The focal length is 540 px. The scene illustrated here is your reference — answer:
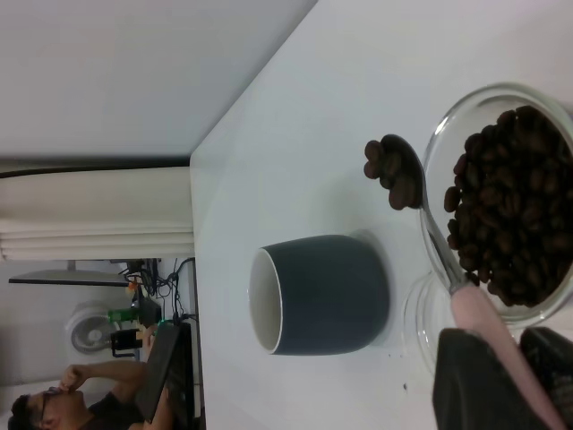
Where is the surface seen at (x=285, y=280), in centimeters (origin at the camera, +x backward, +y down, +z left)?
(-37.7, 4.2, -0.2)

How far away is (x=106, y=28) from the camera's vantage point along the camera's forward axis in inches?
21.76

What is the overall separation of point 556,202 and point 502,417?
0.452 ft

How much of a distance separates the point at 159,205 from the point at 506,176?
854 mm

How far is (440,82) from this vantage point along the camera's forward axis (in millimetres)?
347

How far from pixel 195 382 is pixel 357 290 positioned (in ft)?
3.794

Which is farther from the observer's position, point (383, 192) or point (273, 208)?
point (273, 208)

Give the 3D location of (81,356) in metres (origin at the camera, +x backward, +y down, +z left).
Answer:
(-2.576, 0.640, 0.942)

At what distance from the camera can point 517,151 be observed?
22.0 centimetres

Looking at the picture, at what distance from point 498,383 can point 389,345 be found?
0.327 metres

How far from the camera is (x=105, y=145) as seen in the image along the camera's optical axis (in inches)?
37.19

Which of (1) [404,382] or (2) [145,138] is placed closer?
(1) [404,382]

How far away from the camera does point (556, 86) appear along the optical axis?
0.873ft

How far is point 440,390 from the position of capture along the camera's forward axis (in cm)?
12.4

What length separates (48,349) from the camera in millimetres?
2591

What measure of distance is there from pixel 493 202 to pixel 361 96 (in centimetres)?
23.1

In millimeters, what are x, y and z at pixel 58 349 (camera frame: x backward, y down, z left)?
(-2607, 617, 1059)

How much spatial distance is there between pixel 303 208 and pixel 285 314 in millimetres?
192

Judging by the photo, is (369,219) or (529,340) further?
(369,219)

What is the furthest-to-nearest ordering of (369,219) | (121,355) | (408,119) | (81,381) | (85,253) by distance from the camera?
(121,355) → (81,381) → (85,253) → (369,219) → (408,119)

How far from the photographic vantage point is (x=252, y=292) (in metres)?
0.440

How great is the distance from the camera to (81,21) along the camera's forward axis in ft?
1.769

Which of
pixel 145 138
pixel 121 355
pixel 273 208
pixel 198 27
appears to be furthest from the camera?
pixel 121 355
